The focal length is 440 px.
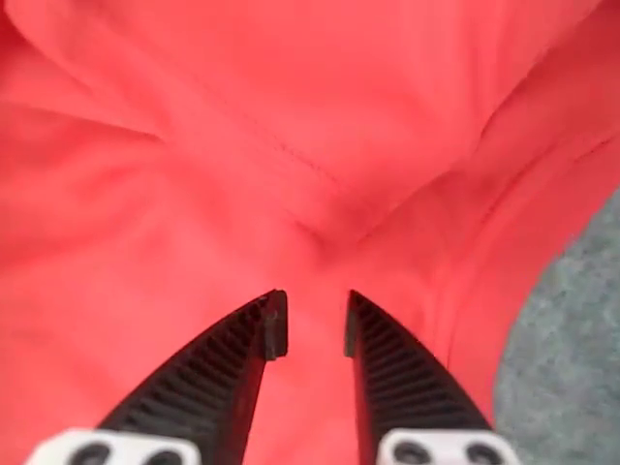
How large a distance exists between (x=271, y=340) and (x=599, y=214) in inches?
4.27

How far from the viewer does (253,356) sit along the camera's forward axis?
105 millimetres

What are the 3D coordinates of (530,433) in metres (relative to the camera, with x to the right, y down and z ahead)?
(0.083, 0.079, 0.173)

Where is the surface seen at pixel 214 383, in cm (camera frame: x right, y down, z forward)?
(-2.2, 3.1, 9.1)

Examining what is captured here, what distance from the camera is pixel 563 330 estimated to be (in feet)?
0.51

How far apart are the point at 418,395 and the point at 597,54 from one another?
100mm

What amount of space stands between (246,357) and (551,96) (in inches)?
4.15

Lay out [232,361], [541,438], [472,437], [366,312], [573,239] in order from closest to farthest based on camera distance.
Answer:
[472,437]
[232,361]
[366,312]
[573,239]
[541,438]

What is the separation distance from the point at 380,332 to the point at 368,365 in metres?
0.01

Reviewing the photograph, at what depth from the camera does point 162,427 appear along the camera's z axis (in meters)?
0.08

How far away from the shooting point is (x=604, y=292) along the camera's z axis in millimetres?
149

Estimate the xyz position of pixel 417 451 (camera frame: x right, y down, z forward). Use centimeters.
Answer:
(1.6, 3.7, 7.3)

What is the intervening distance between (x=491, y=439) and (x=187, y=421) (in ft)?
0.18

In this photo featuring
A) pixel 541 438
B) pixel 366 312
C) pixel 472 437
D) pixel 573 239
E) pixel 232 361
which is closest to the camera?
pixel 472 437

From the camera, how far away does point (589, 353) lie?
6.23 inches

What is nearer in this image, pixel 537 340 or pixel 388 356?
pixel 388 356

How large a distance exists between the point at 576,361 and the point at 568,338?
12 mm

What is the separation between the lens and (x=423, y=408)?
85mm

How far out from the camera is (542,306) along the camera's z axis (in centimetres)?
15.1

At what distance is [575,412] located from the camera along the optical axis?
169 millimetres

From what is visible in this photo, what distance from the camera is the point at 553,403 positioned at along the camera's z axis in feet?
0.55

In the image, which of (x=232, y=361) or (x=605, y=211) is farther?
(x=605, y=211)
